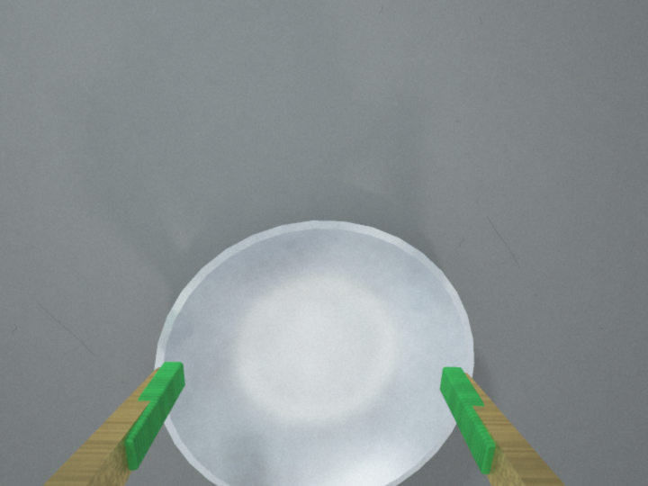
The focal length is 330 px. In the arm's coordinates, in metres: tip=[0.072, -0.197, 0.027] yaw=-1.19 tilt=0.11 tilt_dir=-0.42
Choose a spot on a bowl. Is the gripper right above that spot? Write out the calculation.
Bowl: pixel (314, 358)
Going straight down, the gripper lands at: (308, 330)
Gap right in the image ≈ 0.004 m
Gap up in the image ≈ -0.014 m
Image right, in the arm's axes = (cos(yaw), sin(yaw)) = (cos(-1.19), sin(-1.19)) = (0.372, -0.928)
Image up, in the arm's axes = (-sin(yaw), cos(yaw)) = (0.928, 0.372)
Move = gap right × image right + gap up × image up = 0.004 × (0.372, -0.928) + (-0.014) × (0.928, 0.372) = (-0.012, -0.009) m
Goal = tip + move = (0.072, -0.197) + (-0.012, -0.009) = (0.060, -0.206) m
Distance to move = √((-0.012)² + (-0.009)²) = 0.015 m
Lined up (within 0.02 m)? 0.015 < 0.02, so yes
